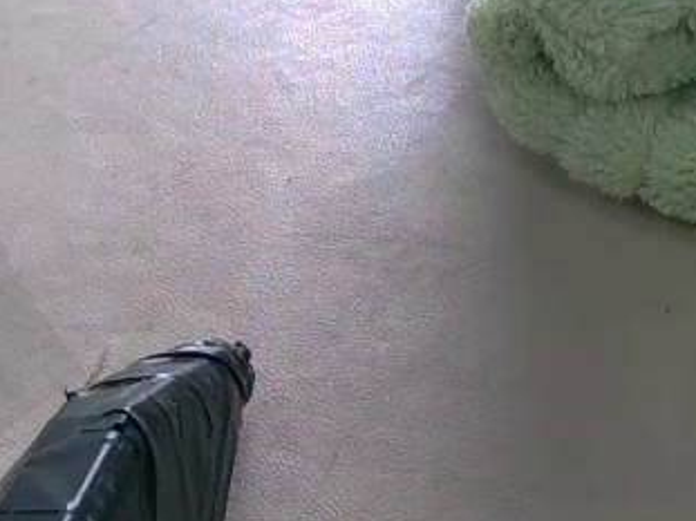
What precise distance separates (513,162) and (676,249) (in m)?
0.025

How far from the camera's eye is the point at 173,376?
8.1cm

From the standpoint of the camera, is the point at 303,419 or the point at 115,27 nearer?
the point at 303,419

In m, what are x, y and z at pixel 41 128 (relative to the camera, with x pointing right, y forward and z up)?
(-0.045, 0.136, 0.019)

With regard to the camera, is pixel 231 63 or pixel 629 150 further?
pixel 231 63

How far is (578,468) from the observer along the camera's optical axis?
94 millimetres

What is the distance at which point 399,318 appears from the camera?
0.360 feet

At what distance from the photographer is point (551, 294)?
0.351 ft

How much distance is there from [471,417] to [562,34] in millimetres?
43

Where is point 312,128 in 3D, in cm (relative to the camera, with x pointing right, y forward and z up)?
(-0.5, 12.9, 1.9)

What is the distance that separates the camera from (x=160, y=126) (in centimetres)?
13.3

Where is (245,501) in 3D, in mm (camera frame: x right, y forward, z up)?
(-11, 98, -27)

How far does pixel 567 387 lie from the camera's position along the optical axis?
100 millimetres

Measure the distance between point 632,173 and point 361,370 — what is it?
0.039m

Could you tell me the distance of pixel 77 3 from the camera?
0.497ft

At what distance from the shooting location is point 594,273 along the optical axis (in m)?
0.107

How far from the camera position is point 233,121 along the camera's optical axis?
5.19 inches

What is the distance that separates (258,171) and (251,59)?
0.91 inches

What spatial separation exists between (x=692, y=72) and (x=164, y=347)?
0.069 metres

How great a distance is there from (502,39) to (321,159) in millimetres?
39
